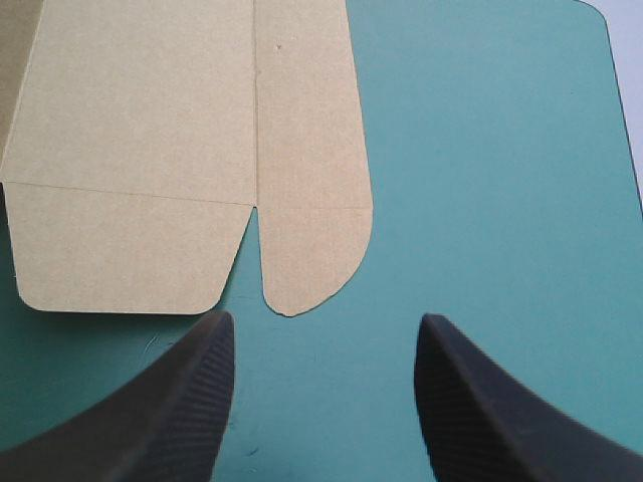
From where this photo was taken, how far away is the spot at pixel column 438, row 154? Reply in plain English.
Estimated at 461 millimetres.

Depth to the spot at pixel column 399, row 404, please. Reply in plain English.
I'd estimate 353 millimetres.

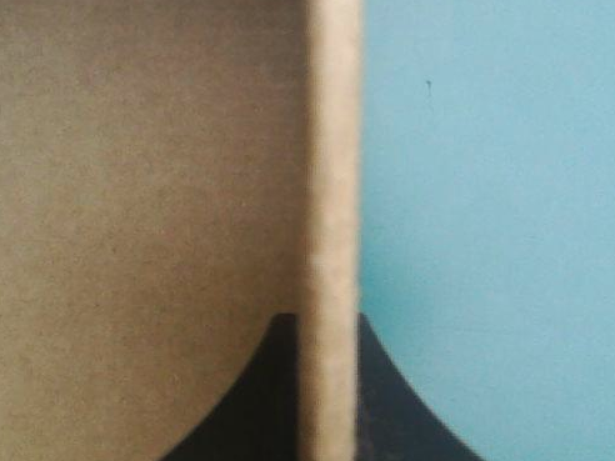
From where this photo was taken, how far away is the spot at pixel column 463, row 291? Reply in plain English.
Estimated at 264 millimetres.

Depth to the spot at pixel column 296, row 344, please. Reply in plain English.
I'd estimate 106 millimetres.

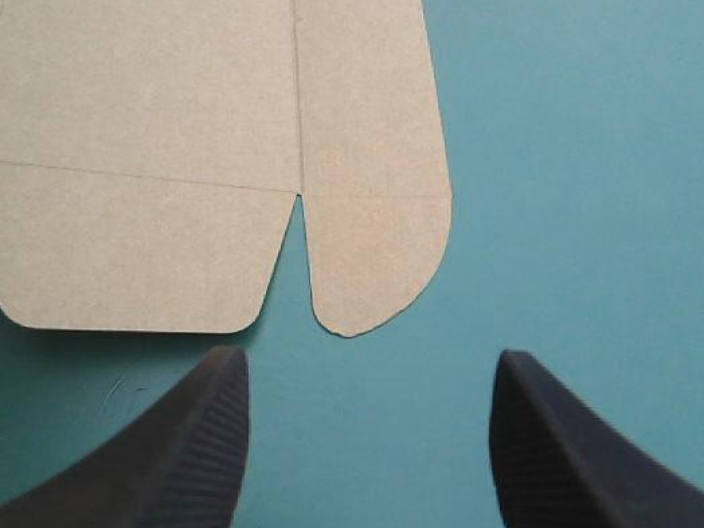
From where this photo was taken, how far away is the spot at pixel column 81, row 43? Reply in plain English.
Estimated at 418 millimetres.

Depth to the spot at pixel column 69, row 144, please. Reply in plain English.
I'd estimate 388 millimetres.

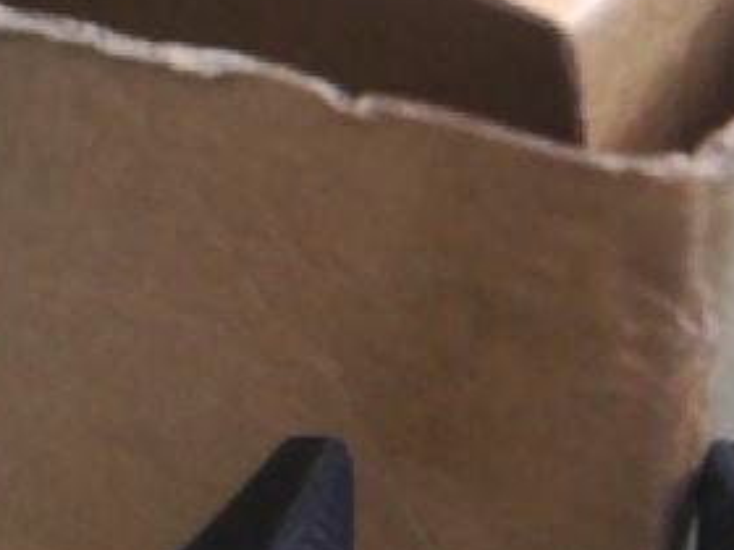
From where this photo was taken, how far away is the spot at pixel column 465, row 286? Reply in plain English.
Estimated at 106 millimetres.

Depth to the spot at pixel column 680, row 239, please. Reply in plain English.
I'd estimate 92 millimetres.

